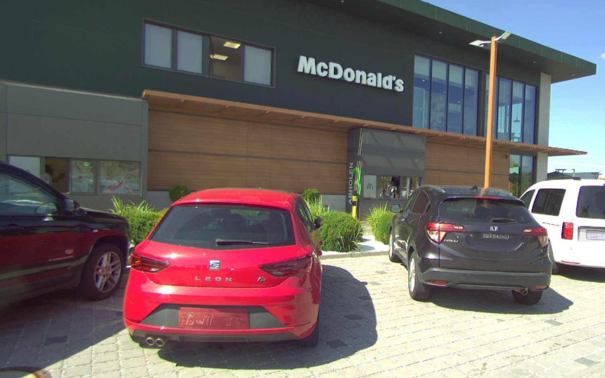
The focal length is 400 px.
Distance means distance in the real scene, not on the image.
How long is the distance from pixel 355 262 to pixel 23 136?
9.91 metres

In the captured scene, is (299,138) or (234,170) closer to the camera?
(234,170)

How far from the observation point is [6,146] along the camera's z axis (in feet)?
37.9

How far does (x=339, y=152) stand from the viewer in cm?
1753

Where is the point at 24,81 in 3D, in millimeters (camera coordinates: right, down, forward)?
(-8151, -3045, 12674)

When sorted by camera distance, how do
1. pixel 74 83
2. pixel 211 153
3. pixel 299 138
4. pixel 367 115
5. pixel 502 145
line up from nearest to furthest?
pixel 74 83
pixel 211 153
pixel 299 138
pixel 367 115
pixel 502 145

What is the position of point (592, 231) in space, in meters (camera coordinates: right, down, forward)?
(5.06, 0.70, 6.52)

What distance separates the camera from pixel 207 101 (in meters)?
13.9

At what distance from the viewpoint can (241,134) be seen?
15.5 meters

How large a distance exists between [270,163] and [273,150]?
514 millimetres

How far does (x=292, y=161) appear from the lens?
16.6 meters

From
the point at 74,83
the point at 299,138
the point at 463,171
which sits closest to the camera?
the point at 74,83

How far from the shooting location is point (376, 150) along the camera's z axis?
55.7 ft

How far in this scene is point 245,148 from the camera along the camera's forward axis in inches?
616

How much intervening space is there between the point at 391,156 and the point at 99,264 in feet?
45.7

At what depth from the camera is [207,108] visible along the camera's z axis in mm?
14952

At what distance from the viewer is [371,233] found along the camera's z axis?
1062cm

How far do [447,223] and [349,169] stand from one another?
489 inches

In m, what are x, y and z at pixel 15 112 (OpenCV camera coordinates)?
(-7.73, -1.99, 11.67)

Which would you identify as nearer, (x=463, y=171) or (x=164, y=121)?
(x=164, y=121)

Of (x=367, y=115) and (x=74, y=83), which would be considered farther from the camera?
(x=367, y=115)

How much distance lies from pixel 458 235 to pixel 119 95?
11342 millimetres

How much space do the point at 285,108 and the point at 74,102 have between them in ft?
21.1
